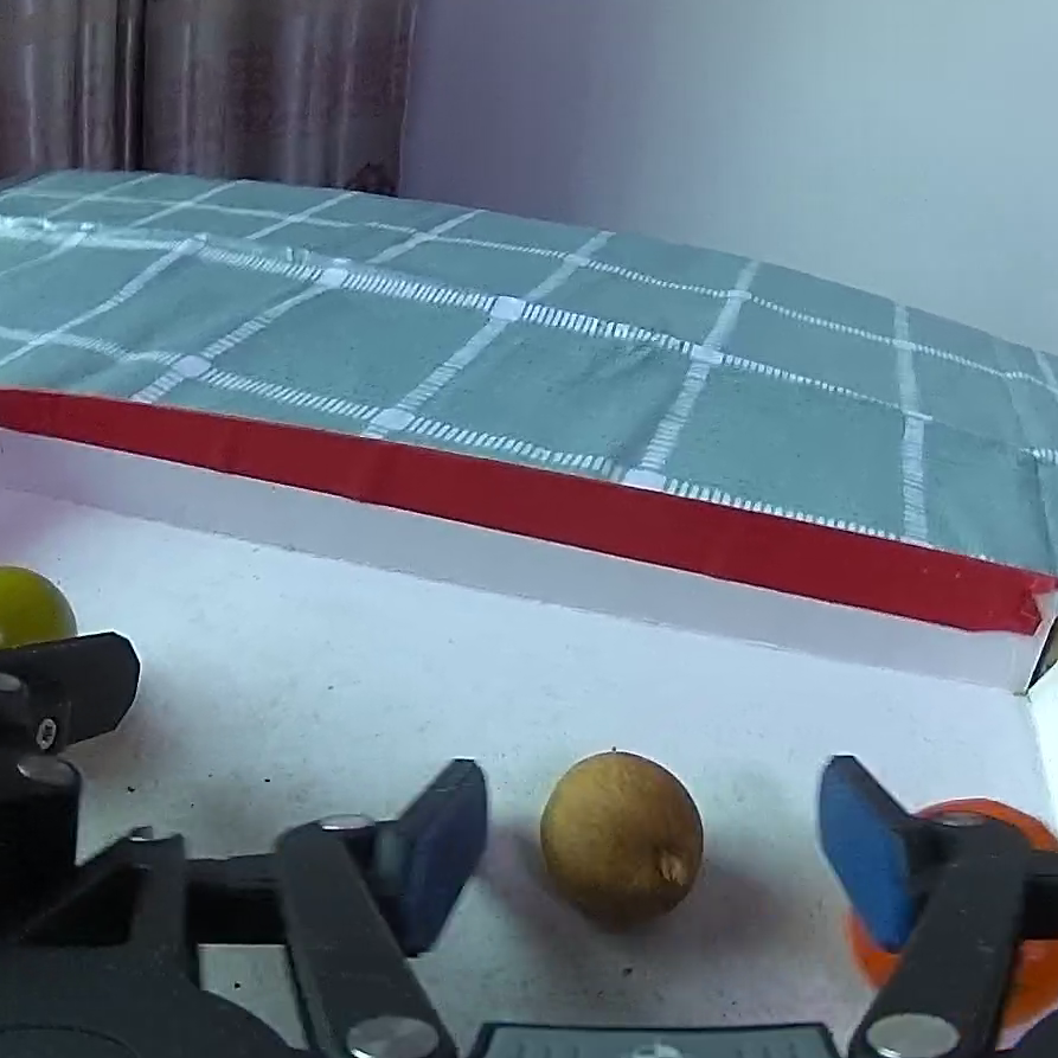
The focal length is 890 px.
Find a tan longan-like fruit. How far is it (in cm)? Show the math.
Pixel: (620, 835)
Edges: (553, 788), (691, 891)
Apparent size = sqrt((691 - 553)^2 + (891 - 788)^2) = 172 px
Physical size: about 3.1 cm
Depth = focal length * physical size / apparent size = 890 * 3.1 / 172 = 16.0 cm
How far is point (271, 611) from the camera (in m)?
0.203
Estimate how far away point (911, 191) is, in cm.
92.1
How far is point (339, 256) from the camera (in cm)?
41.5
